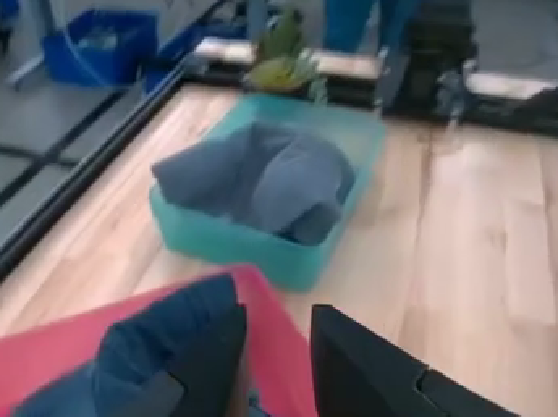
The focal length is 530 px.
- Can you tell me the distance from the gripper's fingers to the blue hat at [125, 374]? A rough figure will do.
- Around 25 cm, I'd say.
